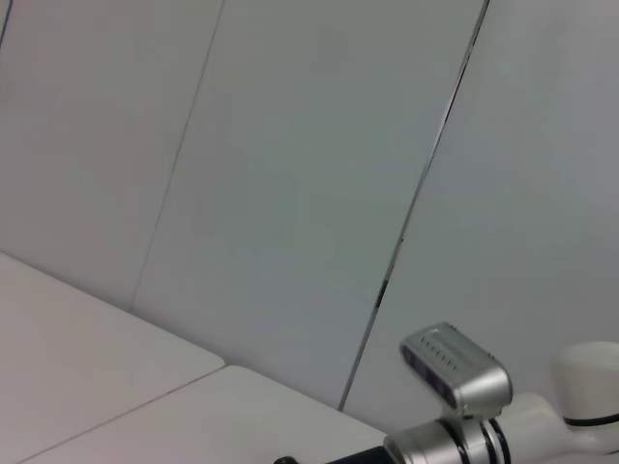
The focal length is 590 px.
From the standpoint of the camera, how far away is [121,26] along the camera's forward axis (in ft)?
3.070

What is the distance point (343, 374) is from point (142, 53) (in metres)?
0.579

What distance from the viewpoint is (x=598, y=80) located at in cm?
73.5

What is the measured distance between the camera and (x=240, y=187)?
2.896 feet

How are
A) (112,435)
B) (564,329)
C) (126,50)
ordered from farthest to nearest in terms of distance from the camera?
(126,50) → (564,329) → (112,435)

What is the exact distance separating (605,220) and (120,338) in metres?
0.657

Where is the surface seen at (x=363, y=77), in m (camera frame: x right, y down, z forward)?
(0.084, -0.219, 0.823)

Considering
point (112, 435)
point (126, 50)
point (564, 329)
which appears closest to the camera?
point (112, 435)

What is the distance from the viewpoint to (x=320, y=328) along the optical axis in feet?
2.791

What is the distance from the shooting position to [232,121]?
2.898 ft

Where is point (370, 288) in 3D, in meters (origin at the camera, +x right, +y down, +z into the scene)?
(0.095, 0.075, 0.827)

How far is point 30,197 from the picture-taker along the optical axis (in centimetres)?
99.7

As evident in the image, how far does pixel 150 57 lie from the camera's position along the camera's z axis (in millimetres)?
921

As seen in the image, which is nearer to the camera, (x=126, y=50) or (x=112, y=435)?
(x=112, y=435)

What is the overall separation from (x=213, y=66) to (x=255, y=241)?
272 millimetres

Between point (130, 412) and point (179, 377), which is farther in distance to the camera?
point (179, 377)

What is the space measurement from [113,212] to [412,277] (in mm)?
485

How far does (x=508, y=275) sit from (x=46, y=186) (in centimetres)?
73.6

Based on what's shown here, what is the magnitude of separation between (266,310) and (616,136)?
518mm

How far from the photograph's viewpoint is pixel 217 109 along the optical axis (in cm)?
89.0

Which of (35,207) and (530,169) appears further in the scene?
(35,207)

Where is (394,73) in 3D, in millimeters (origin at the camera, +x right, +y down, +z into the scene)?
(124, -221, 810)

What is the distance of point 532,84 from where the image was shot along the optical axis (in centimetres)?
75.8
